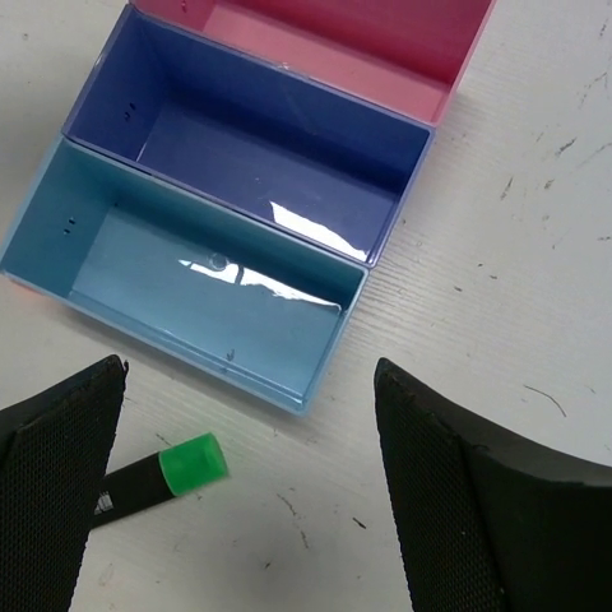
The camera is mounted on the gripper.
Question: left/right distance from the fingertips to the green highlighter at (160, 478)
Report lengths in cm. A rough figure will do. Use signs: + is left.
Answer: 6

Question: how much left or right till im lined up with the light blue bin at (191, 288)
Report lengths in cm. A rough figure will do. Use signs: + is left.
Answer: 4

Question: Would the gripper still be short of the light blue bin at (191, 288) after advancing 20 cm in the direction it points?
Answer: No

